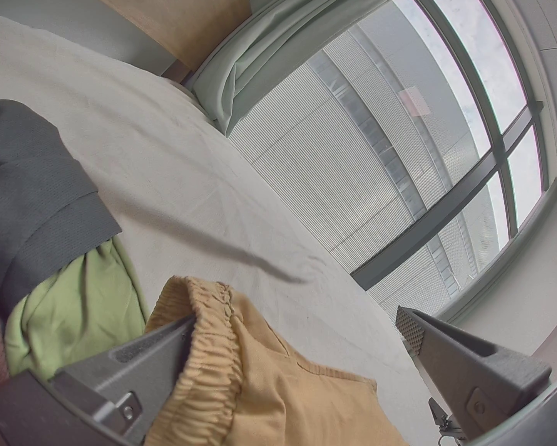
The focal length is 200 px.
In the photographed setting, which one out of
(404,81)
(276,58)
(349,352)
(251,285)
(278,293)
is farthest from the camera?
(404,81)

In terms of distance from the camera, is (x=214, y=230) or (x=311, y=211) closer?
(x=214, y=230)

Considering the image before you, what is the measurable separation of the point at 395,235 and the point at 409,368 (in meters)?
0.83

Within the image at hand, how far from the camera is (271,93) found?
0.87 metres

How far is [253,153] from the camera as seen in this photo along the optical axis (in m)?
0.97

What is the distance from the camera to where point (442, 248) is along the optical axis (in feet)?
3.90

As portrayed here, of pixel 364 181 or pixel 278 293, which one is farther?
pixel 364 181

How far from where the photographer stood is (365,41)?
2.588ft

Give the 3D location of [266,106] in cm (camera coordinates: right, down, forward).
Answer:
(-6.6, -56.9, 88.8)

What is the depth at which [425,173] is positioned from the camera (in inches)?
42.18

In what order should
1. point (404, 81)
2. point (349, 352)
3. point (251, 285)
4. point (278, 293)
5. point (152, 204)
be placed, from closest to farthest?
1. point (152, 204)
2. point (251, 285)
3. point (278, 293)
4. point (349, 352)
5. point (404, 81)

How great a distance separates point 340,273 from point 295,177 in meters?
0.55

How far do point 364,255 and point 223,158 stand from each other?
109.2cm

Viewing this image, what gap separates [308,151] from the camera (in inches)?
38.83

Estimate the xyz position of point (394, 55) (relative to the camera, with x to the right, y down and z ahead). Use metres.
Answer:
(0.660, -0.984, 0.811)

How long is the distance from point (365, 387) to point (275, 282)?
26.9 cm

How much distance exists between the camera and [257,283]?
303 millimetres

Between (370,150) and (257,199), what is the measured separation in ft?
2.55

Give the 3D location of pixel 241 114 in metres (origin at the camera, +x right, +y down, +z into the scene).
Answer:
(-0.178, -0.496, 0.842)

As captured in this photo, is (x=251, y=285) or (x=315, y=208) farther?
(x=315, y=208)

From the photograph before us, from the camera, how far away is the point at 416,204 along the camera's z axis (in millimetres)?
1150

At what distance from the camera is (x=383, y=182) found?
1.08 metres

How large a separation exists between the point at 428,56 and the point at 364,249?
53.79 inches
